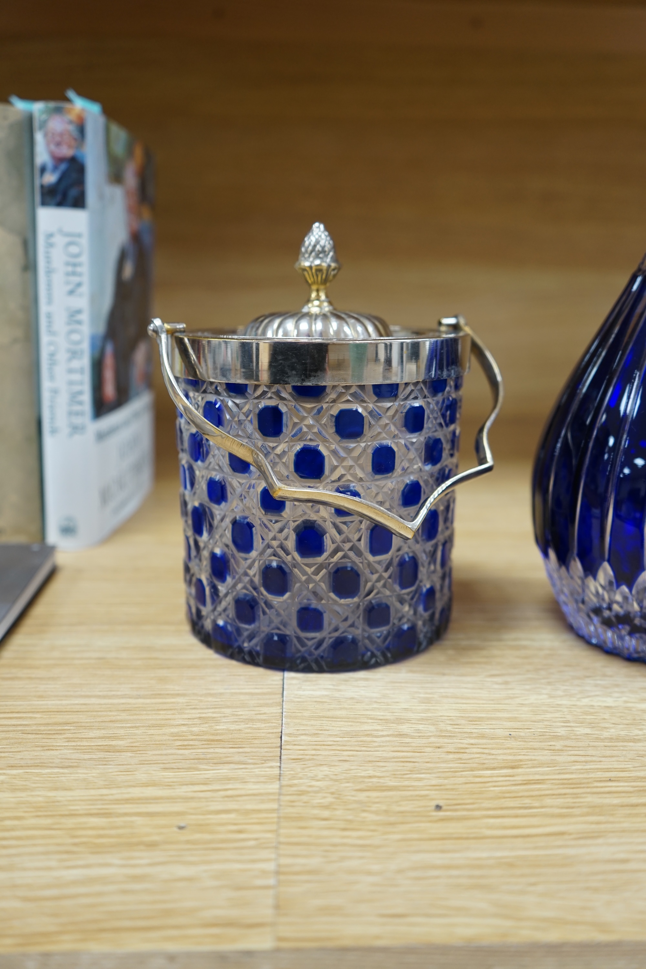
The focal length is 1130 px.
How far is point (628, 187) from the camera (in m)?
0.846
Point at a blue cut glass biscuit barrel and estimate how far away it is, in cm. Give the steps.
Location: (318, 479)
Opposite edges: (318, 223), (318, 669)
Apparent span = 669 - 223 = 446 px
Real span: about 18.8 cm
Distance = focal length * real span / apparent span = 1130 * 18.8 / 446 = 47.6 cm
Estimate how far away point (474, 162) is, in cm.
83.4
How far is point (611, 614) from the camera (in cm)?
48.8
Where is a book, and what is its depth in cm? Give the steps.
Location: (93, 320)
Opposite edges: (89, 103), (97, 541)
Apparent span = sqrt((97 - 89)^2 + (541 - 103)^2) = 438 px
Real span: about 24.9 cm
Distance = focal length * real span / apparent span = 1130 * 24.9 / 438 = 64.2 cm
